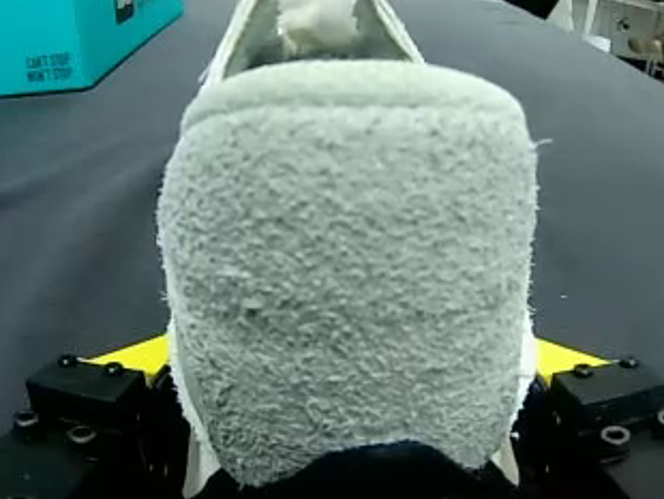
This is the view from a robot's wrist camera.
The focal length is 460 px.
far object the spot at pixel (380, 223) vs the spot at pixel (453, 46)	the spot at pixel (453, 46)
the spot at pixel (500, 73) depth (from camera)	40.7 cm
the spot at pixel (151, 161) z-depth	25.3 cm
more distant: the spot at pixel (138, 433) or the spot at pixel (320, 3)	the spot at pixel (320, 3)
